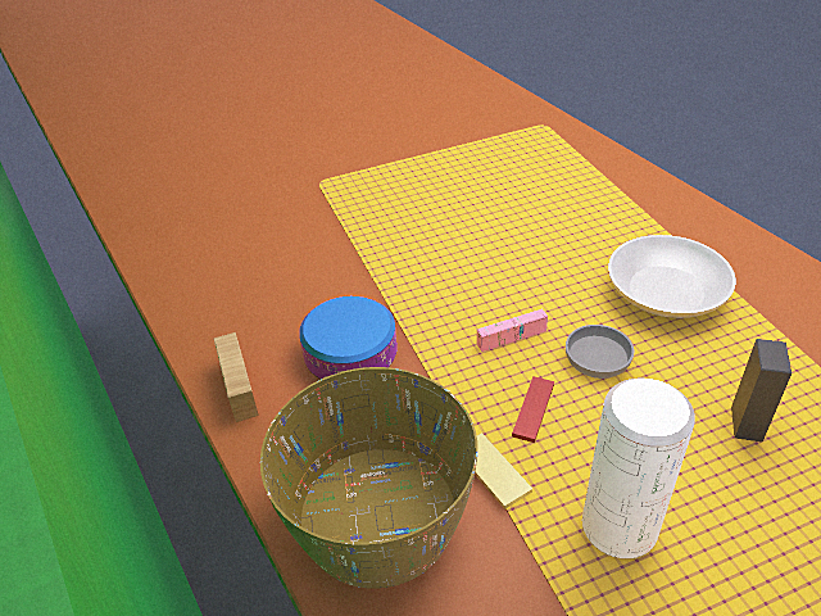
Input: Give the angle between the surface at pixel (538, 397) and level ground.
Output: 0 deg
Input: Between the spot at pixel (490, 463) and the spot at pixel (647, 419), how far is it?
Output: 16.7cm
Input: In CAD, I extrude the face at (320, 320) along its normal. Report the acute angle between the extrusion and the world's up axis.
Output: 0 deg
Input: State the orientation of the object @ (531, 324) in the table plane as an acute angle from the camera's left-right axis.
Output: 21 deg
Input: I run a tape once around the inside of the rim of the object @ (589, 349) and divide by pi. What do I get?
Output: 5.4cm
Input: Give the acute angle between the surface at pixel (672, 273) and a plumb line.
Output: 89 deg
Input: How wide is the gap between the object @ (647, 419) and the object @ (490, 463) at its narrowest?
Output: 4.0cm
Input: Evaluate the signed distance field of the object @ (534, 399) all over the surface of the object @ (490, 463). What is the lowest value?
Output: 2.0cm
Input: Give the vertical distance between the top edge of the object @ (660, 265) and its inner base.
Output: 2.1cm
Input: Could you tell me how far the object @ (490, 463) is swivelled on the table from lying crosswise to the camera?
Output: 58 deg
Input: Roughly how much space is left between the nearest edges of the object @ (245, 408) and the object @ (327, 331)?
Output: 5.1cm
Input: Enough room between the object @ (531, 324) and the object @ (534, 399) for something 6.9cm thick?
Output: nope
